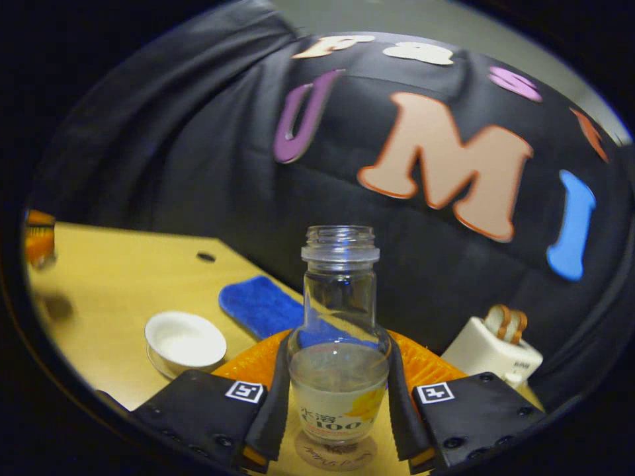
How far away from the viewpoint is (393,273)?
47.9cm

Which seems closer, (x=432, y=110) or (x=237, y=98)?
(x=432, y=110)

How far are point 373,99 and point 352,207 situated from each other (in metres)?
0.376

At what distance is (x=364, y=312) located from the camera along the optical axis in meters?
0.102

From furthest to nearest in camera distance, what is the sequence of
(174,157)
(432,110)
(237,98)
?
(174,157), (237,98), (432,110)

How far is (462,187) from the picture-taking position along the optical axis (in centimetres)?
39.3

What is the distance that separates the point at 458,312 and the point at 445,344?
10.9 cm

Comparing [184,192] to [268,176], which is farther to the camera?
[184,192]

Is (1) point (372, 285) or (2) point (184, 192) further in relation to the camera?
(2) point (184, 192)

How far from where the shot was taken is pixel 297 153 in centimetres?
56.3

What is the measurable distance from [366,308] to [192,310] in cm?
32.7

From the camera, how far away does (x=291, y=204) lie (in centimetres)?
59.5

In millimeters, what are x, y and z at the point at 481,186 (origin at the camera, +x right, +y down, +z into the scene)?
(379, -144, 373)

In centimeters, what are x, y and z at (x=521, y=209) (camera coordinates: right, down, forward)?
(48.8, -8.6, 33.0)

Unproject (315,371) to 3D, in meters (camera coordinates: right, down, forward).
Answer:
(-0.003, 0.077, 0.089)

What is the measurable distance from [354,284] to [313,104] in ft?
2.090

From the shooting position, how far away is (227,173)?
25.16 inches

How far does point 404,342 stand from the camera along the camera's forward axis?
0.353ft

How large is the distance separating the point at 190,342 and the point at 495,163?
0.691 metres

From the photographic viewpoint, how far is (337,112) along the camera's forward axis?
0.518 meters

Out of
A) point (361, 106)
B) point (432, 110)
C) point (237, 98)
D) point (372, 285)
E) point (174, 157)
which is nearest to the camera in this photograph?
point (372, 285)

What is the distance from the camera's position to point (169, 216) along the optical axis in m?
0.712

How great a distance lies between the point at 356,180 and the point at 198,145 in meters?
0.629
